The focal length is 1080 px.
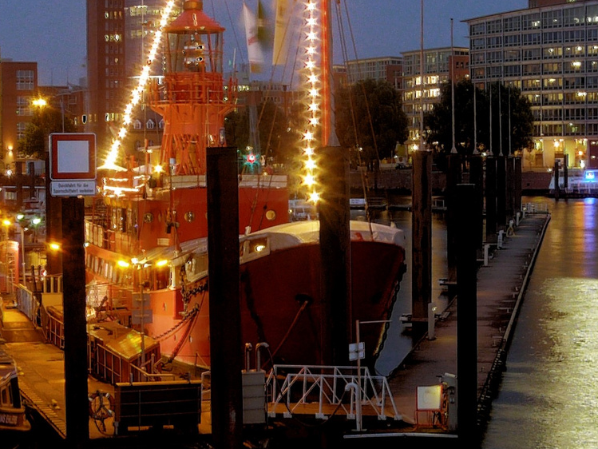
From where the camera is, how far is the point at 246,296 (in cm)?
2684

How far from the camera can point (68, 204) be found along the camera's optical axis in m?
21.0

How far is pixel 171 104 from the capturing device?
34648mm

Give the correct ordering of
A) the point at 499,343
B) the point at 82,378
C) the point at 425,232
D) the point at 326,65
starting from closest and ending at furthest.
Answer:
the point at 82,378 < the point at 326,65 < the point at 499,343 < the point at 425,232

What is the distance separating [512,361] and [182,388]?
1604 cm

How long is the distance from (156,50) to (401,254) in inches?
480

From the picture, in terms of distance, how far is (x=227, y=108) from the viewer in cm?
3519

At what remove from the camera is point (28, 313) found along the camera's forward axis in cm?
3737

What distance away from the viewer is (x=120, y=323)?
3244 cm

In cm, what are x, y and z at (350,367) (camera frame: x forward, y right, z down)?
(2382, 112, 314)

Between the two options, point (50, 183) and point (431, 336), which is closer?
point (50, 183)

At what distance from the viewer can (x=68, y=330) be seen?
2070 centimetres

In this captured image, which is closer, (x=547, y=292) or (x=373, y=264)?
(x=373, y=264)

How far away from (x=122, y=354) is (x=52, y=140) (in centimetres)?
657

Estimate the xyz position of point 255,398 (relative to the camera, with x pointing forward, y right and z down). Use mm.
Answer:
(21825, -879, 3476)

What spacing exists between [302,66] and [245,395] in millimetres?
11259

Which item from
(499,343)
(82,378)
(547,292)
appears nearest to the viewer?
(82,378)

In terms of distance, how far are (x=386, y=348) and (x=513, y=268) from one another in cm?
1678

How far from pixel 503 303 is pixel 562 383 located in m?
9.07

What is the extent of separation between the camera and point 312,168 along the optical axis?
29.5 m

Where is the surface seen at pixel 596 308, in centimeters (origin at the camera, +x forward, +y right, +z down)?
(4707, 1299, 366)

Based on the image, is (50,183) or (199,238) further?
(199,238)

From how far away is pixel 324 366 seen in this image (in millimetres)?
23398
